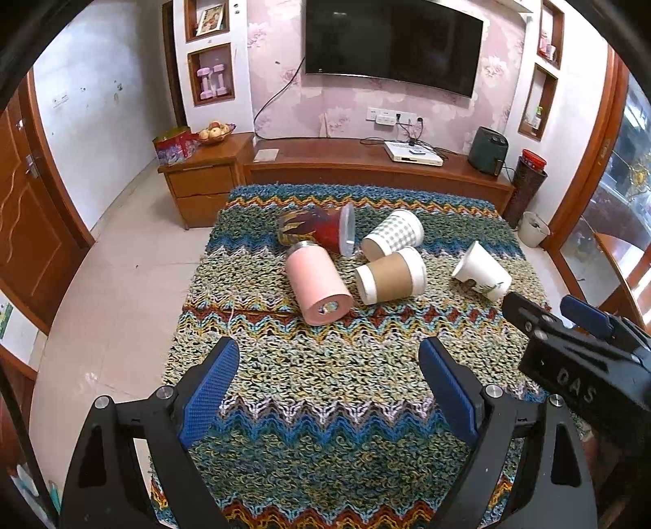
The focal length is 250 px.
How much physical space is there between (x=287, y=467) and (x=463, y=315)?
31.9 cm

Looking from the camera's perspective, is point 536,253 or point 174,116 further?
point 174,116

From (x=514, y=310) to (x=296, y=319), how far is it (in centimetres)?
26.8

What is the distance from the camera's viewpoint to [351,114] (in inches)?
54.39

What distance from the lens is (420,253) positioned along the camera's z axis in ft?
1.391

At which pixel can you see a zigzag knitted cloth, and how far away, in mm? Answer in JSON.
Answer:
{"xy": [326, 387], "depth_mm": 277}

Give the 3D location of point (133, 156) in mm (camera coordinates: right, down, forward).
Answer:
(-1931, -1159, 1750)

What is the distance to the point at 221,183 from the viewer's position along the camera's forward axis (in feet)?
3.933

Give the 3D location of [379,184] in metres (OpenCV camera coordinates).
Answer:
(0.303, -0.495, 1.335)

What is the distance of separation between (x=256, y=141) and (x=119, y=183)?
1.497 m

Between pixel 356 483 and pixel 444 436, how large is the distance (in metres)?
0.118

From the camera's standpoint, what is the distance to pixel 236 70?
3.374 feet

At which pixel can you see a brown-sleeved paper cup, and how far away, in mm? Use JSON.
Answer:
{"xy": [393, 276], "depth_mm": 313}

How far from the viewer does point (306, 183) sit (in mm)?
1342

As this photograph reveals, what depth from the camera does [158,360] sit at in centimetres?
89.6

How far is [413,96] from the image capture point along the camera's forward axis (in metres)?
1.250

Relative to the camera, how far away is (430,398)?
0.265 m

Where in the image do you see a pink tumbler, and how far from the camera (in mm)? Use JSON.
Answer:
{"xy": [317, 281], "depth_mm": 299}

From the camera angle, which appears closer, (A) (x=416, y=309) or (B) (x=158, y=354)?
(A) (x=416, y=309)

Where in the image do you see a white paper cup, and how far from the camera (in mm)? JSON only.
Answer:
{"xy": [482, 277], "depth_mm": 327}

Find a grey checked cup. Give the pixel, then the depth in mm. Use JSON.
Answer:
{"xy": [393, 234], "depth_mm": 363}

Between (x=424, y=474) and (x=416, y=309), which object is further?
(x=416, y=309)

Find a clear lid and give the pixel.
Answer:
[348, 230]
